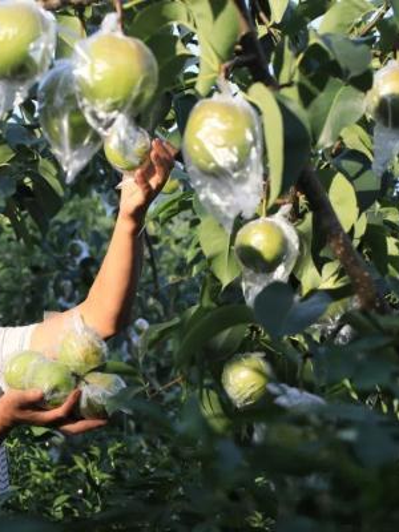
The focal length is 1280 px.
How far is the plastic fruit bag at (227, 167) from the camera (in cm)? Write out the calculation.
Edge pixels: (225, 90), (229, 230)
True span ~ 14.2 cm
Span in the image = sqrt((229 - 225)**2 + (230 - 90)**2) = 140 px
Distance from the camera = focal length * true span / span in the image = 1280 * 14.2 / 140 = 129.8 cm
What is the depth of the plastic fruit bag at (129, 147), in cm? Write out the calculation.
Edge pixels: (107, 129), (144, 163)
True span ~ 6.1 cm
Span in the image = sqrt((144 - 107)**2 + (163 - 129)**2) = 50 px
Distance from the camera = focal length * true span / span in the image = 1280 * 6.1 / 50 = 156.2 cm
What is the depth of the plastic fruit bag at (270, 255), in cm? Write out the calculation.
Edge pixels: (289, 203), (250, 306)
True span ~ 13.4 cm
Span in the image = sqrt((289 - 250)**2 + (306 - 203)**2) = 110 px
Distance from the camera = focal length * true span / span in the image = 1280 * 13.4 / 110 = 155.9 cm
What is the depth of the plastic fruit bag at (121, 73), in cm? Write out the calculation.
Edge pixels: (84, 115), (153, 52)
True span ~ 9.3 cm
Span in the image = sqrt((153 - 84)**2 + (115 - 52)**2) = 93 px
Distance from the camera = focal length * true span / span in the image = 1280 * 9.3 / 93 = 128.0 cm
